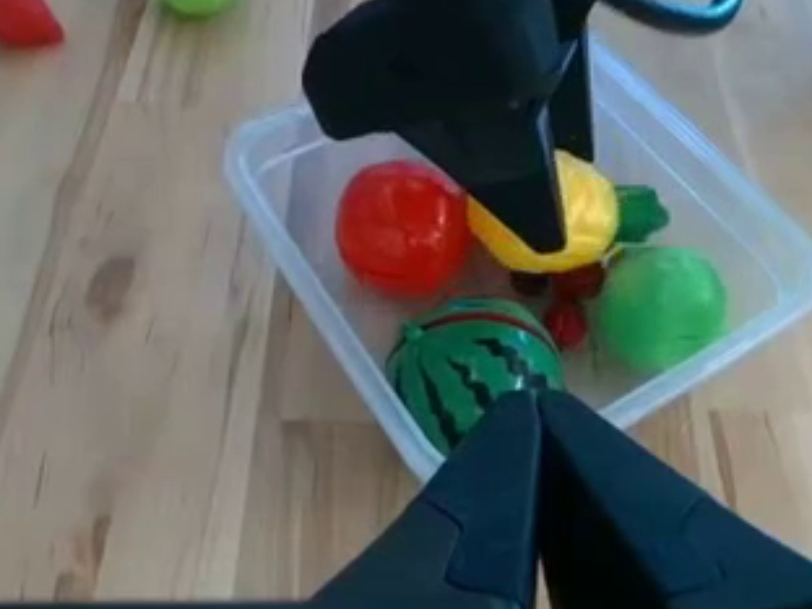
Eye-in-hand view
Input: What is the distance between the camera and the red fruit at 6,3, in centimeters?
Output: 43
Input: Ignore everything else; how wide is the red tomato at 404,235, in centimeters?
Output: 5
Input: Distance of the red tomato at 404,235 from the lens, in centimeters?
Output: 34
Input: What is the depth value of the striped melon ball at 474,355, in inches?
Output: 11
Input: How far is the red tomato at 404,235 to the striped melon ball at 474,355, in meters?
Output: 0.08
